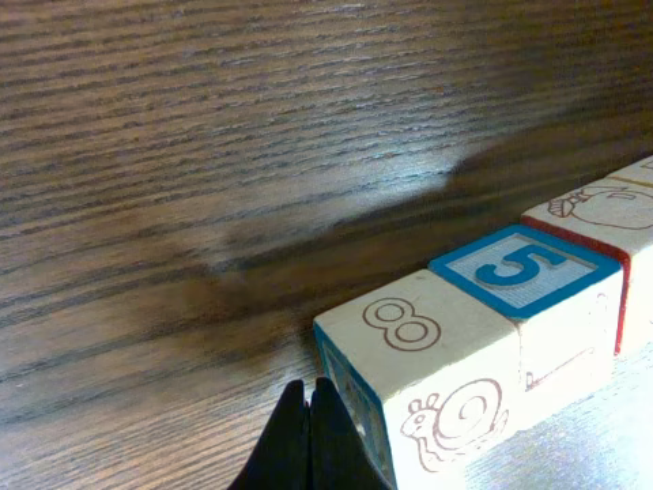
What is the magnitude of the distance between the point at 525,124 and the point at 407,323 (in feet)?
0.19

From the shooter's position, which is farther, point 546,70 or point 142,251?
point 546,70

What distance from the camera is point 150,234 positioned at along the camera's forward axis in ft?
0.26

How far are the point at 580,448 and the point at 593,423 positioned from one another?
12 millimetres

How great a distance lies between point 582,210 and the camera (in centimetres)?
11.1

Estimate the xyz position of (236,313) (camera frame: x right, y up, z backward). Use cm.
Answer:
(-1.9, -1.4, -9.2)

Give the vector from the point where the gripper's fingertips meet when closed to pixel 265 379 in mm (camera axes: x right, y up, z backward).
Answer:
(-10, 3, -6)

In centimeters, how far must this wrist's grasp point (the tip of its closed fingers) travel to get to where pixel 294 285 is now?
2.6

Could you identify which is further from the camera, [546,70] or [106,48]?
[546,70]

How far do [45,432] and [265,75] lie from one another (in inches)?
3.13

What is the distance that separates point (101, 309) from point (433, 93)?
79 mm

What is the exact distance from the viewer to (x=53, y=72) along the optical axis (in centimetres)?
6.5

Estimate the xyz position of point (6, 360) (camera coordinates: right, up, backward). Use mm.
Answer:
(-57, -20, -76)

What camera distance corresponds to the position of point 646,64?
0.12 m

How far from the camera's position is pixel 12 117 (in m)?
0.07

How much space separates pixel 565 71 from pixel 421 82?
0.137ft

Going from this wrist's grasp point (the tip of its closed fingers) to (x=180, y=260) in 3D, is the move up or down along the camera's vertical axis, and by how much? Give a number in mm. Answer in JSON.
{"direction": "up", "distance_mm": 31}

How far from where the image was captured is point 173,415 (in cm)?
9.4

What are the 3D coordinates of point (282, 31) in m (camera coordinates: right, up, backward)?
(-0.008, 0.037, -0.077)

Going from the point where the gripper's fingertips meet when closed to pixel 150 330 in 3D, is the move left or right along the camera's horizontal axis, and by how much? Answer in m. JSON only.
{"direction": "left", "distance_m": 0.031}

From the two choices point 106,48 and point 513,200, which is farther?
point 513,200

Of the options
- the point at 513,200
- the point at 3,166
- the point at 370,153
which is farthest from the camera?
the point at 513,200

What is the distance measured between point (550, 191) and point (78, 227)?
0.11m

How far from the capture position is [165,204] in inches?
3.09

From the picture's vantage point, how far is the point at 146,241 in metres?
0.08

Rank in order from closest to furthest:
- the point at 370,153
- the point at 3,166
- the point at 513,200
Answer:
the point at 3,166
the point at 370,153
the point at 513,200

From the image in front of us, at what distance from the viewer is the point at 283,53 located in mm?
78
